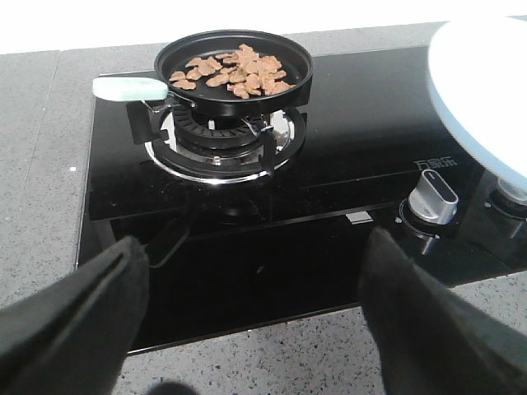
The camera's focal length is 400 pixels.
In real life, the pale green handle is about 6.2 cm long.
